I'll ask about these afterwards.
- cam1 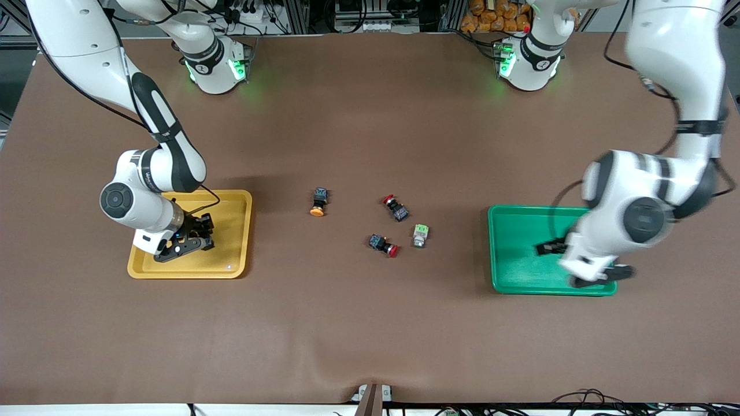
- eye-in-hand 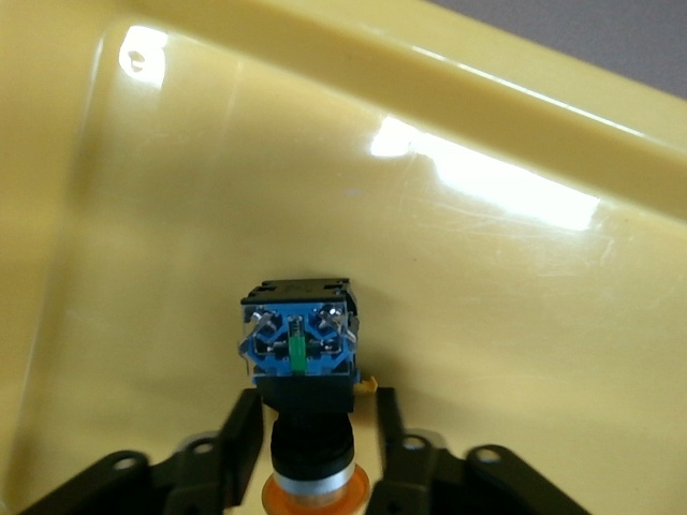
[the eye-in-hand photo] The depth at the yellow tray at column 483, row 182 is 14.0 cm.
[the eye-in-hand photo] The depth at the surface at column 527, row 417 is 15.7 cm.
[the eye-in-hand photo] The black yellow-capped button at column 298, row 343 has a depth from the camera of 12.6 cm.
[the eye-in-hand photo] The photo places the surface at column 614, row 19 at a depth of 12.9 cm.
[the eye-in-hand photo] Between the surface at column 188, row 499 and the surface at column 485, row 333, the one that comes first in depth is the surface at column 188, row 499.
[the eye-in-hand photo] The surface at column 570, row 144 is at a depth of 12.3 cm.
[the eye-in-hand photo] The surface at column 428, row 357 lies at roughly 15.5 cm from the camera.
